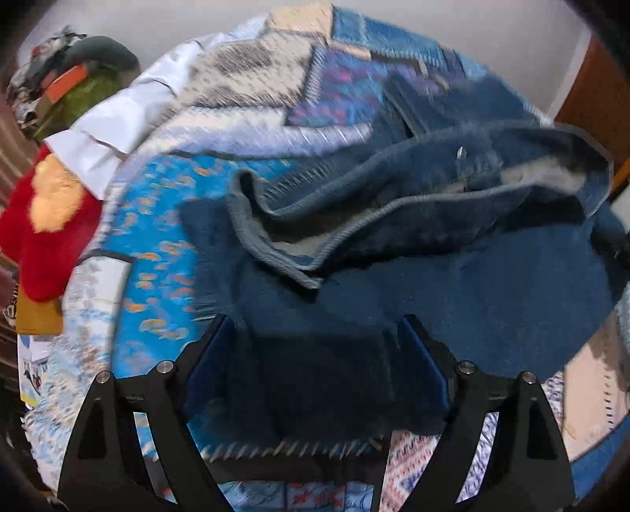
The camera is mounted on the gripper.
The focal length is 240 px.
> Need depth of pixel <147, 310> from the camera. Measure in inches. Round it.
6in
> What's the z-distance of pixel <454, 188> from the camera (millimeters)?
159mm
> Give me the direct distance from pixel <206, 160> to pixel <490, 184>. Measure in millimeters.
256mm
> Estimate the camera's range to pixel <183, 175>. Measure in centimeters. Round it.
20cm
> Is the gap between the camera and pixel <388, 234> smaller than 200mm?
yep
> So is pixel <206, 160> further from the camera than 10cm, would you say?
yep
